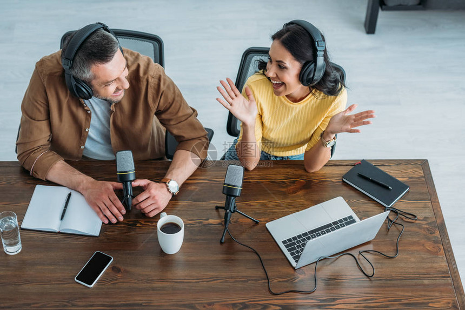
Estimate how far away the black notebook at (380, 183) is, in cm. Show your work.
Edge pixels: (351, 168), (400, 198)
Actual size across the line of sight ≈ 21.5 cm
Size in the image = √((400 − 351)² + (198 − 168)²) = 57 px
Focal length ≈ 450 px
Distance from the camera = focal length × actual size ÷ size in the image = 450 × 21.5 ÷ 57 = 169.7 cm
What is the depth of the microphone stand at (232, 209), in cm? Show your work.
Edge pixels: (219, 242), (258, 220)
Actual size across the line of sight ≈ 14.7 cm
Size in the image = √((258 − 219)² + (242 − 220)²) = 45 px
Distance from the camera = focal length × actual size ÷ size in the image = 450 × 14.7 ÷ 45 = 147.0 cm
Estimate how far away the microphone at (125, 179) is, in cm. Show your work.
Edge pixels: (124, 150), (128, 210)
Actual size across the line of sight ≈ 19.7 cm
Size in the image = √((128 − 124)² + (210 − 150)²) = 60 px
Distance from the camera = focal length × actual size ÷ size in the image = 450 × 19.7 ÷ 60 = 147.8 cm
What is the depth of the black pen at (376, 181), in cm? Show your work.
Edge pixels: (357, 174), (391, 189)
Actual size across the line of sight ≈ 13.9 cm
Size in the image = √((391 − 357)² + (189 − 174)²) = 37 px
Distance from the camera = focal length × actual size ÷ size in the image = 450 × 13.9 ÷ 37 = 169.1 cm
